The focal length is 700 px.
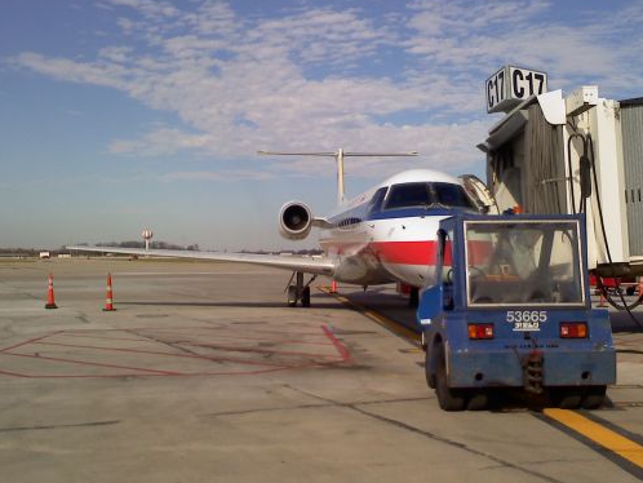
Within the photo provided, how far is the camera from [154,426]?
6.71 m

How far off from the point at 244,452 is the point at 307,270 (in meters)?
15.1

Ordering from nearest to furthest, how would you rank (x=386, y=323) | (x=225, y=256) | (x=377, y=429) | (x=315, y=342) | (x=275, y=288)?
(x=377, y=429) < (x=315, y=342) < (x=386, y=323) < (x=225, y=256) < (x=275, y=288)

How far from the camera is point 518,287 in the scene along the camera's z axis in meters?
7.21

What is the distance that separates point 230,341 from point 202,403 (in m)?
5.61

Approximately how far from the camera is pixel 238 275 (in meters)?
55.4

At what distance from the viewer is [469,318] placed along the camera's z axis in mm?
6967

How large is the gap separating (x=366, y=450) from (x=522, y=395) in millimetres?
2920

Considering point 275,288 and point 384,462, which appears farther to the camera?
point 275,288

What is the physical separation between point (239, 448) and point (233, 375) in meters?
3.85

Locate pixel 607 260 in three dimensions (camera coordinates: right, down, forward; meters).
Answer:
(4.67, 0.31, 11.28)

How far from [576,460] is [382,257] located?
9756 mm

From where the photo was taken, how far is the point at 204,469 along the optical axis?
5.28 m

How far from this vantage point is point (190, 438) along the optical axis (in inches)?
246

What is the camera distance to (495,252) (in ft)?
24.0

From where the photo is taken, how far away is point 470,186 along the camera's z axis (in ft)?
49.9

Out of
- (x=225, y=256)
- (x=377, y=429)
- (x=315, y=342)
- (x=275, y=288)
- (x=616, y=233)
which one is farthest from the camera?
(x=275, y=288)

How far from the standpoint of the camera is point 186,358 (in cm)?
1125

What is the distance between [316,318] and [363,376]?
29.3ft

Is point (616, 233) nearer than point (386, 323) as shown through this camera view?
Yes

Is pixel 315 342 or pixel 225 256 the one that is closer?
pixel 315 342

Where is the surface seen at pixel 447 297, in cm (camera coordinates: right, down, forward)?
(141, 63, 776)

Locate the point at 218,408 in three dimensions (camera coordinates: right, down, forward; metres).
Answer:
(-1.10, 1.79, 7.48)
